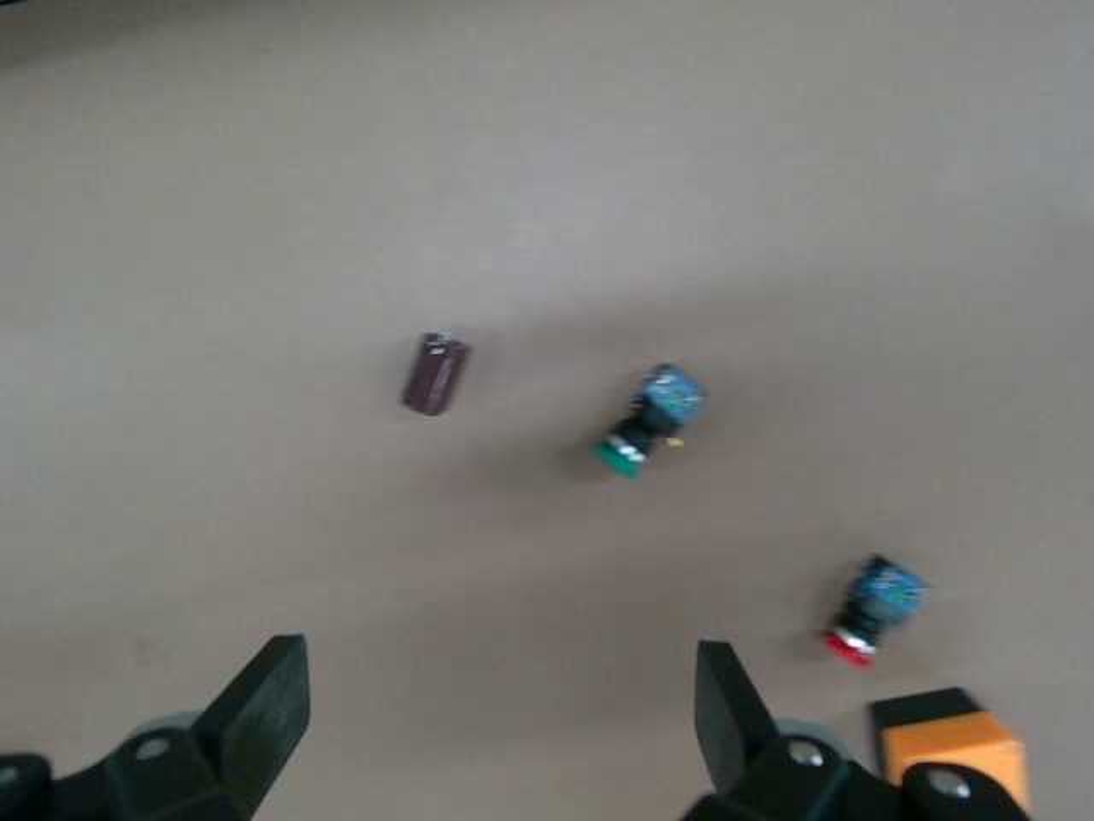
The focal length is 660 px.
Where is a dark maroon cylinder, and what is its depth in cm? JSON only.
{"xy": [441, 354], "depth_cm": 44.0}
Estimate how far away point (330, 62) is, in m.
0.427
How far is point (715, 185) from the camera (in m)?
0.441
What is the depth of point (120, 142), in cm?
43.8
